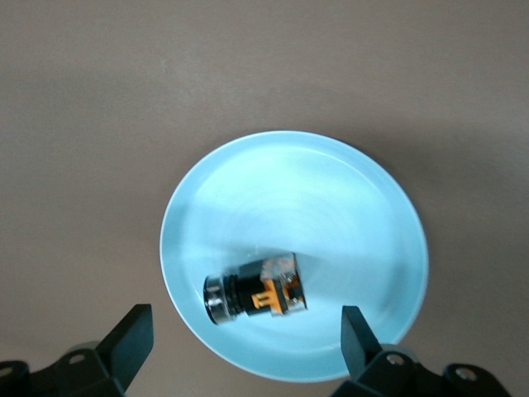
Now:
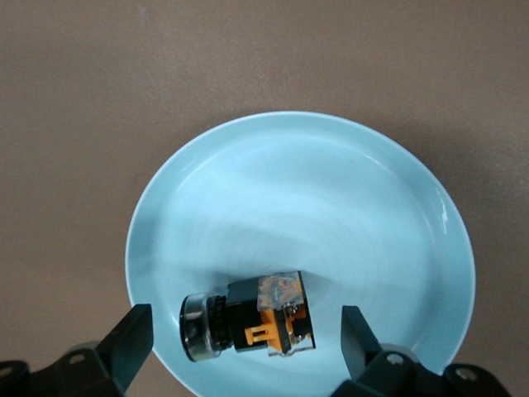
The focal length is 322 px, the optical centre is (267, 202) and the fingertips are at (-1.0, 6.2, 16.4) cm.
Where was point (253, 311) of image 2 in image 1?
[258, 282]
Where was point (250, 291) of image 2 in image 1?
[256, 270]
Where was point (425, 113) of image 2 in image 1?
[380, 124]
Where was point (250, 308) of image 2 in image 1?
[256, 281]
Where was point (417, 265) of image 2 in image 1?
[385, 245]
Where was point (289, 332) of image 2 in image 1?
[286, 296]
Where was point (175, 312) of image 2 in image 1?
[200, 287]
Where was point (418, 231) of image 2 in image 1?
[384, 218]
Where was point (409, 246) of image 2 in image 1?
[378, 229]
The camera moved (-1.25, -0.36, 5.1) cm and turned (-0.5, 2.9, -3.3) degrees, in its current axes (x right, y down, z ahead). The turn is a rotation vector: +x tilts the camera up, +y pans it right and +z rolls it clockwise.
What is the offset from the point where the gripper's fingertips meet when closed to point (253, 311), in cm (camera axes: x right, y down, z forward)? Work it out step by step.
Same point in image 1: (258, 282)
Lens distortion: small
With the camera's turn undone = (258, 282) rotated by (0.5, -2.9, 3.3) degrees = (237, 278)
Shift in y = 278 - 311 = -33 px
Pixels from centre = 278 - 202 = 76 px
Depth = (focal length * move down - pixels from centre * move ahead) / shift = (322 * (-0.36) - 76 * 5.1) / (-33) = (-115.92 - 387.6) / (-33) = -503.52 / (-33) = 15.3 cm
Right of the camera = (x - centre x) * depth / focal length = (253 - 267) * 15.3 / 322 = -0.7 cm
Down from the camera = (y - centre y) * depth / focal length = (311 - 202) * 15.3 / 322 = 5.2 cm
From the fingertips = (right, down, depth) - fingertips = (-0.7, 5.2, 15.3) - (-1.0, 6.2, 16.4) = (0.3, -1.0, -1.1) cm
Between the fingers? maybe
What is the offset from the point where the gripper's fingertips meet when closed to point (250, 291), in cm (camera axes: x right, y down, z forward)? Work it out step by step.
Same point in image 1: (256, 270)
Lens distortion: small
With the camera's turn undone = (256, 270) rotated by (0.5, -2.9, 3.3) degrees = (236, 266)
Shift in y = 266 - 291 = -25 px
Pixels from centre = 266 - 202 = 64 px
Depth = (focal length * move down - pixels from centre * move ahead) / shift = (322 * (-0.36) - 64 * 5.1) / (-25) = (-115.92 - 326.4) / (-25) = -442.32 / (-25) = 17.7 cm
Right of the camera = (x - centre x) * depth / focal length = (250 - 267) * 17.7 / 322 = -0.9 cm
Down from the camera = (y - centre y) * depth / focal length = (291 - 202) * 17.7 / 322 = 4.9 cm
From the fingertips = (right, down, depth) - fingertips = (-0.9, 4.9, 17.7) - (-1.0, 6.2, 16.4) = (0.1, -1.3, 1.3) cm
Between the fingers? maybe
